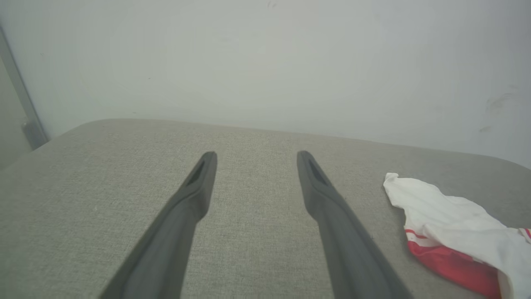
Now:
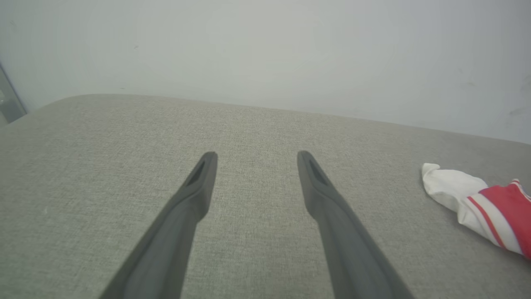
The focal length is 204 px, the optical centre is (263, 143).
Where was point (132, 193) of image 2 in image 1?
[160, 195]
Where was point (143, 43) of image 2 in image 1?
[157, 74]
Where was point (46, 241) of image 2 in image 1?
[99, 229]
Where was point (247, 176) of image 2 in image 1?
[246, 183]
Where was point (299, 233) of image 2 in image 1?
[284, 223]
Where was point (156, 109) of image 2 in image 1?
[170, 131]
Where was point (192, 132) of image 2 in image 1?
[201, 150]
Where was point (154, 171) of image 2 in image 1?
[175, 180]
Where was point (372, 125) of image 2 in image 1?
[350, 143]
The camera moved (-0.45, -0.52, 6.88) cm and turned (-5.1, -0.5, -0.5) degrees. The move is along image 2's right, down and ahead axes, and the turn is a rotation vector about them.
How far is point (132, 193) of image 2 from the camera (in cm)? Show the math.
Same point in image 1: (160, 195)
Lens distortion: small
Without the rotation = (160, 195) rotated by (5.1, 0.5, 0.5) degrees = (164, 175)
Parallax in x = 164 - 132 = 32 px
Pixels from centre = 164 - 263 = -99 px
Depth = (focal length * move right - pixels from centre * move ahead) / parallax = (204 * (-0.45) - (-99) * 6.88) / 32 = (-91.8 - (-681.12)) / 32 = 589.32 / 32 = 18.4 cm
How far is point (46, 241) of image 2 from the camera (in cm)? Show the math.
Same point in image 1: (99, 229)
Lens distortion: too large to triangulate
Depth ≈ 14.2 cm
